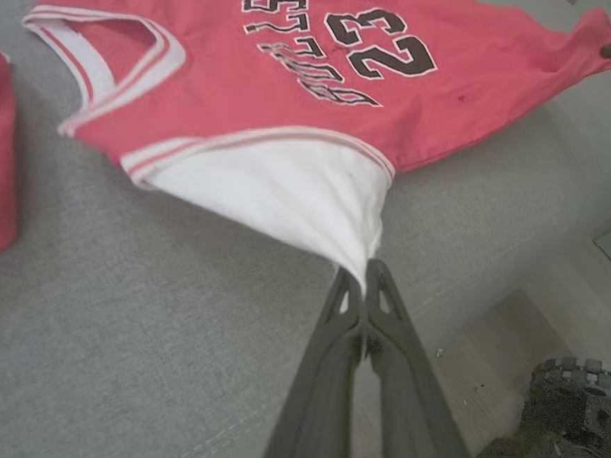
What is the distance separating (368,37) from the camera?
13.44 inches

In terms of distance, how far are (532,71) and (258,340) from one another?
359 mm

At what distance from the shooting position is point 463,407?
543mm

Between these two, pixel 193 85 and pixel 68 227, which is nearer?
pixel 68 227

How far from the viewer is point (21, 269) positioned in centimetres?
20.0

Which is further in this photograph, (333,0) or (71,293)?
(333,0)

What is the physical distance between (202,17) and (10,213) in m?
0.22

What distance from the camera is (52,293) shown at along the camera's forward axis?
0.20 m

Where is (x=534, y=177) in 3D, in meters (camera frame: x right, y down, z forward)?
(0.233, -0.054, 0.317)

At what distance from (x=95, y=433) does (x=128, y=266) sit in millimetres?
87

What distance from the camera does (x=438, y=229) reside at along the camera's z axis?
10.59 inches

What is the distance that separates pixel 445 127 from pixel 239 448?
0.29m

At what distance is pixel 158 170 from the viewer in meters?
0.18

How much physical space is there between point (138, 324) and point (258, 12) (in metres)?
0.29

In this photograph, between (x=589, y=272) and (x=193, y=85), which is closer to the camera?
(x=193, y=85)

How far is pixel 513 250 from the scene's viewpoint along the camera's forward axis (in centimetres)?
29.5

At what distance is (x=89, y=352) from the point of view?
19.3 cm

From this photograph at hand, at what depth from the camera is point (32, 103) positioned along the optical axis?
24.4 cm

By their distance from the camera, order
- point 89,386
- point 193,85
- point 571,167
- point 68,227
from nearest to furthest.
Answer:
point 89,386 < point 68,227 < point 193,85 < point 571,167

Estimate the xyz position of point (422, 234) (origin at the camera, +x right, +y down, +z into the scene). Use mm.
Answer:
(94, 4, 264)

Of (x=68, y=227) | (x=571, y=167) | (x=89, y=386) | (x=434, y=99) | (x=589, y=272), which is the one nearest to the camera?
(x=89, y=386)

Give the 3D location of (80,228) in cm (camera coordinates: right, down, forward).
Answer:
(-12.6, 0.0, 21.4)

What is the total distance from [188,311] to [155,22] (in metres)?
0.23
